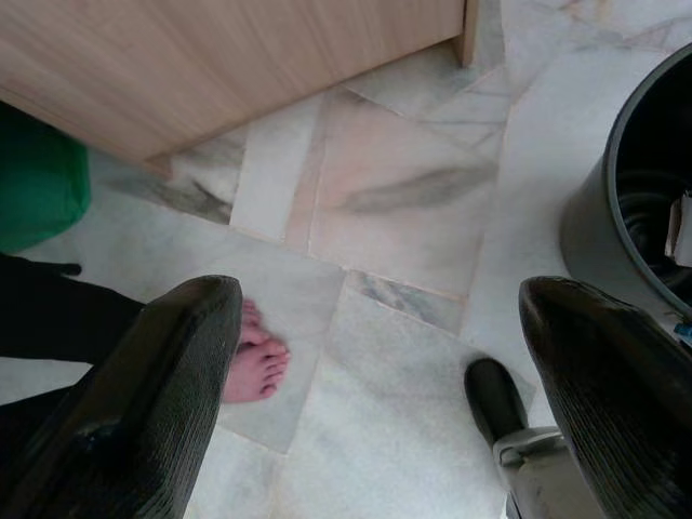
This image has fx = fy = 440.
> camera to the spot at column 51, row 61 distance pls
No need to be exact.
49 centimeters
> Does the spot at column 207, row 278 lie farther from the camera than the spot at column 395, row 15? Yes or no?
No
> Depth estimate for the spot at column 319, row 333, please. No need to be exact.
70 centimeters
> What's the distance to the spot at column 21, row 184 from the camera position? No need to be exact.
78 centimeters
